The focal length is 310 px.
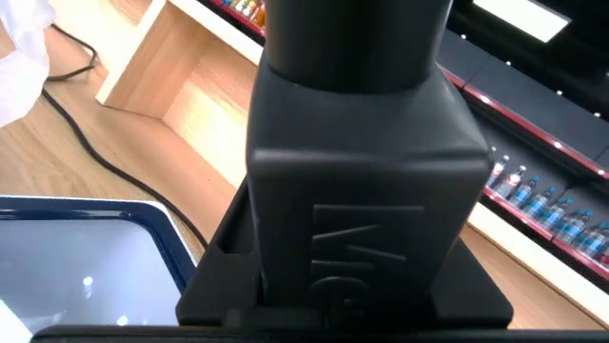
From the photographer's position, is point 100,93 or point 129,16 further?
point 129,16

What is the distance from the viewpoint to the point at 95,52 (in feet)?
1.781

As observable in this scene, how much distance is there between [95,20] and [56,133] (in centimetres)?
38.2

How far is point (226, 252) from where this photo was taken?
3.13 inches

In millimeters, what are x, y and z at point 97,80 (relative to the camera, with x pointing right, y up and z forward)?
(-313, 138, 469)

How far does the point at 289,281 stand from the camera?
0.215 feet

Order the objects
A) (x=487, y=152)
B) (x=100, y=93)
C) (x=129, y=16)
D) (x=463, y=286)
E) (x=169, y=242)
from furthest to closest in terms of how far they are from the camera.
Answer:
(x=129, y=16), (x=100, y=93), (x=169, y=242), (x=463, y=286), (x=487, y=152)

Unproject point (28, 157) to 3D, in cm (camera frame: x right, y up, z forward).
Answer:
(-20.8, 1.0, 23.3)

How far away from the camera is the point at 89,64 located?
51.1 cm

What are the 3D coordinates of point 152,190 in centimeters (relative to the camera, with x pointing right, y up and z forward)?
(-14.6, -1.8, 30.0)

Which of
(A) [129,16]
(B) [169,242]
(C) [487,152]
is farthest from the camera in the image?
(A) [129,16]

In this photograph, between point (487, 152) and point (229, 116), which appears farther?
point (229, 116)

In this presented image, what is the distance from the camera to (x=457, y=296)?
69 millimetres

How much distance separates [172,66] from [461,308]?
469 millimetres

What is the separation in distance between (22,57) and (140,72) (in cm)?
23.2

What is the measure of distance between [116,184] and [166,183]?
0.218 ft

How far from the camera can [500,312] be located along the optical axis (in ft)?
0.214

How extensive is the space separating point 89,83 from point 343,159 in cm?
51.6

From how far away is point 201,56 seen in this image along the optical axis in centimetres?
46.6

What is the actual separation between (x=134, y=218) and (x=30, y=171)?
0.148m

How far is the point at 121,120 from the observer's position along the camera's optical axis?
1.317 feet

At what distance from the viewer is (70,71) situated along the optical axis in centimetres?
43.4

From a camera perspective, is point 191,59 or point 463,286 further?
point 191,59
